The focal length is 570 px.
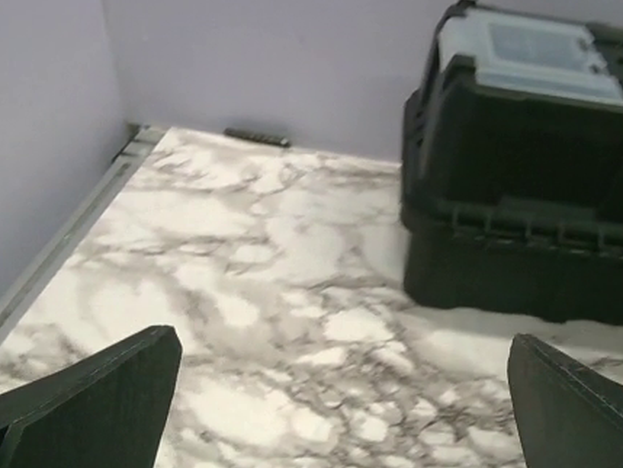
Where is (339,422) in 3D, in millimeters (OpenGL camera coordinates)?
(20, -138, -409)

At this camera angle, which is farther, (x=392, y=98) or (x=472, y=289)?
(x=392, y=98)

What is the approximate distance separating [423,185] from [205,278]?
21.2 centimetres

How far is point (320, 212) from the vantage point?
1.944 ft

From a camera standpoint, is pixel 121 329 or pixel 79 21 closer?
pixel 121 329

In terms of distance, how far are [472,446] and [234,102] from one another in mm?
461

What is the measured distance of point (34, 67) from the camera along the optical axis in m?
0.54

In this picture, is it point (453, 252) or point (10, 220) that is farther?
point (10, 220)

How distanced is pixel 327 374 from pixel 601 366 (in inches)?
9.26

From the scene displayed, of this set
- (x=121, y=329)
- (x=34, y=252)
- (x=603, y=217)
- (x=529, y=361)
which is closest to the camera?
(x=529, y=361)

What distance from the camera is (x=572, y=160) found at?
386mm

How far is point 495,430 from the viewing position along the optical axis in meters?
0.41

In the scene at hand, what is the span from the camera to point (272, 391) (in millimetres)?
427

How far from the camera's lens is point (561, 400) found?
0.10 m

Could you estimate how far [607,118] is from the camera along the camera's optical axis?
36.8 centimetres

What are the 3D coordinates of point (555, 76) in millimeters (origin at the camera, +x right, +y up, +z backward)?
(171, 111, -393)

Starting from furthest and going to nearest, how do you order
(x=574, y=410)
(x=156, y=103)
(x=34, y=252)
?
(x=156, y=103) > (x=34, y=252) > (x=574, y=410)

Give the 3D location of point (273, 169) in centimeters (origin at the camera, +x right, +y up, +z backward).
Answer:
(-4.1, 7.1, -64.7)

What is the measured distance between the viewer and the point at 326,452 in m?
0.39

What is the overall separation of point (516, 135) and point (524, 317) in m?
0.19

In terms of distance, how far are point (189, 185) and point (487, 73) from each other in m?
0.34

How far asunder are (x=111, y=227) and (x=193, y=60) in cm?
21.7

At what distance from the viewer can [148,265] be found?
523 millimetres
